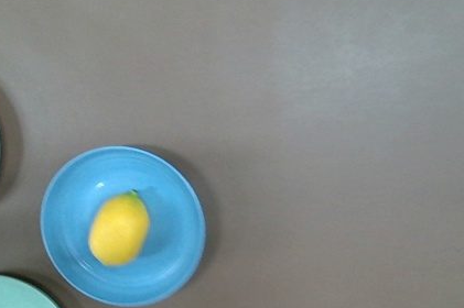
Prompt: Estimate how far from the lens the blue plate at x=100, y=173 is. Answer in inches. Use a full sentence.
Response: The blue plate at x=100, y=173 is at a depth of 20.7in.

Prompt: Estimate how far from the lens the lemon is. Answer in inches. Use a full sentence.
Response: The lemon is at a depth of 18.8in.

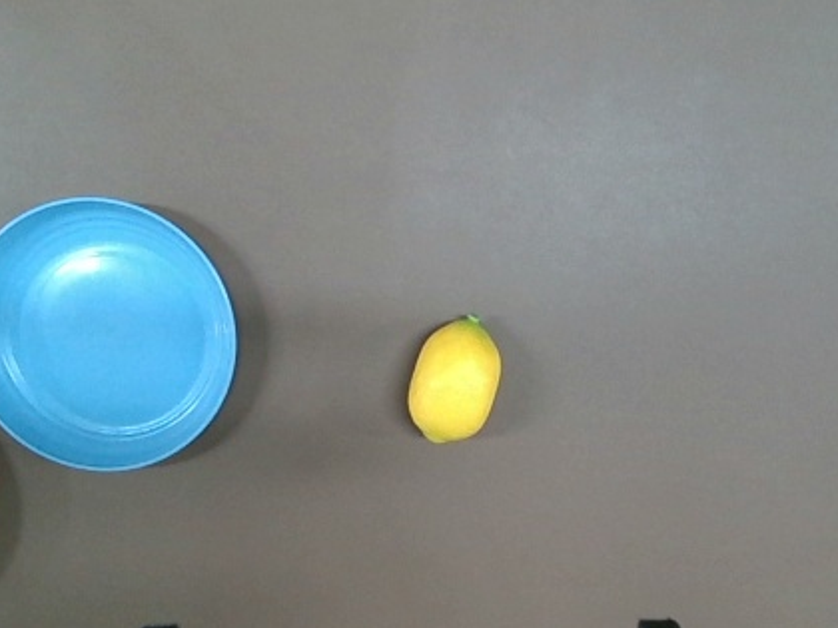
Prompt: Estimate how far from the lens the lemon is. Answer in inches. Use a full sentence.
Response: The lemon is at a depth of 20.7in.

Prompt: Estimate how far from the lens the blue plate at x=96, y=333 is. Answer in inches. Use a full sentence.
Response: The blue plate at x=96, y=333 is at a depth of 22.6in.

